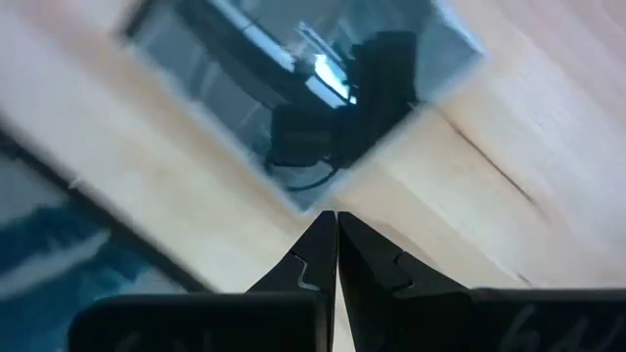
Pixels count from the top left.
pixel (528, 162) or pixel (98, 260) nearer to camera
Answer:
Pixel (528, 162)
pixel (232, 278) or pixel (561, 143) nearer to camera
Answer:
Pixel (561, 143)
Judging from the image, how far is pixel (494, 148) from pixel (528, 162) (mm)?
Answer:
Approx. 19 millimeters
distance camera pixel (494, 148)
(Unit: mm)
Answer:
Approx. 163 millimeters
